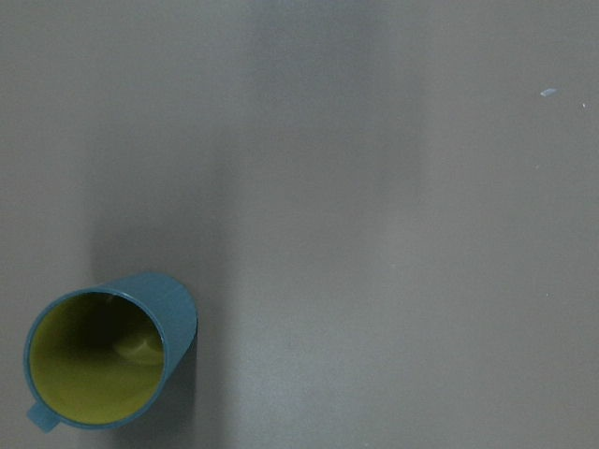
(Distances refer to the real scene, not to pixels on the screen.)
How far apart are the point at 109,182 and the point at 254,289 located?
14.3 centimetres

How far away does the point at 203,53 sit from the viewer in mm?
344

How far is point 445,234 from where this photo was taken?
0.352m

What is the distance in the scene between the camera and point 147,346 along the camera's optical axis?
1.118 feet

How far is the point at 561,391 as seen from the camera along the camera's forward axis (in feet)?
1.166

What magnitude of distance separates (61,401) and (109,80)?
0.771 feet

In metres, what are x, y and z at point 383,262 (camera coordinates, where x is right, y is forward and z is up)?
(0.067, 0.351, -0.032)

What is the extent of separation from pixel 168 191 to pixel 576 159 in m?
0.333

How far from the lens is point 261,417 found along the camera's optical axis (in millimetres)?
348

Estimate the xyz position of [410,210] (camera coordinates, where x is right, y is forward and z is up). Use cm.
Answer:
(8.9, 35.1, 1.0)

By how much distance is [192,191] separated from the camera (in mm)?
345

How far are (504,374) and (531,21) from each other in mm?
290

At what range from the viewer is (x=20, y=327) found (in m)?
0.342

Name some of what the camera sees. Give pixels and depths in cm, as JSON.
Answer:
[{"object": "cup", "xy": [104, 359], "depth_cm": 32.2}]

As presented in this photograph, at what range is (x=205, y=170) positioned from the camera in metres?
0.345
